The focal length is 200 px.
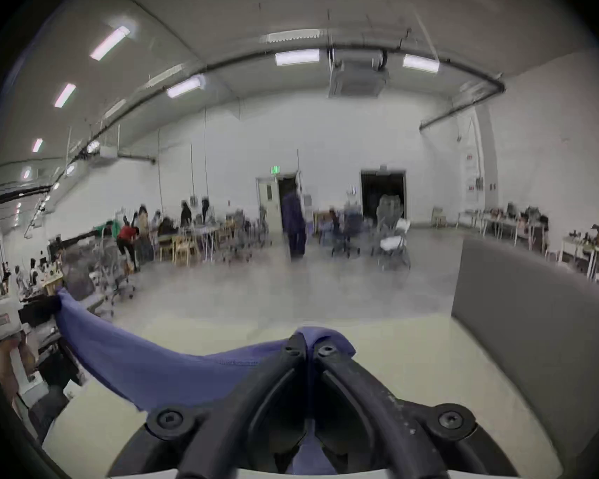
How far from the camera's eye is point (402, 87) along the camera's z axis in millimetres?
5104

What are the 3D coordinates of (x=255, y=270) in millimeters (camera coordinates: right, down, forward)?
(-795, 548, 3485)

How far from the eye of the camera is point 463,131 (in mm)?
4667

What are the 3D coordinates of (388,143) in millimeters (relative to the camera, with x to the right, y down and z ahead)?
(2908, -3271, 5802)

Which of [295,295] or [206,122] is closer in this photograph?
[295,295]

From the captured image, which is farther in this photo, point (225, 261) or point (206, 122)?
point (206, 122)

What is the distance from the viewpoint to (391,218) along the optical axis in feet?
10.662

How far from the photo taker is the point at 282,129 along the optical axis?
6.022m

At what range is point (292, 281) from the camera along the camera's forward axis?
288.5 cm

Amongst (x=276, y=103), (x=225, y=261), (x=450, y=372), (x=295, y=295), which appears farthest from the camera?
(x=276, y=103)

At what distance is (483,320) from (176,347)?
1.508 m

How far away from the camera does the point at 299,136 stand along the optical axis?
19.815 feet

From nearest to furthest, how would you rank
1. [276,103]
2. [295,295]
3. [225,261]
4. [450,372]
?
1. [450,372]
2. [295,295]
3. [225,261]
4. [276,103]

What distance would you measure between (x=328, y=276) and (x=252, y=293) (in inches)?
45.03

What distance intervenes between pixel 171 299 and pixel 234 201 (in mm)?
4698

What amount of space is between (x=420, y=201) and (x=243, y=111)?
22.615 feet

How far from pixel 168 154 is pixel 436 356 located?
902.7 centimetres

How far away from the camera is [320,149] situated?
607.8 centimetres

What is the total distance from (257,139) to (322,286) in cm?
560.0

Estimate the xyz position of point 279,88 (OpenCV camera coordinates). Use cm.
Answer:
(-78.5, -524.3, 565.7)

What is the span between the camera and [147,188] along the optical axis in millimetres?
6668

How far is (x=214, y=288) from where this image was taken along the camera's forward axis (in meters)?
2.824

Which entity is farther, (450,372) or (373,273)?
(373,273)
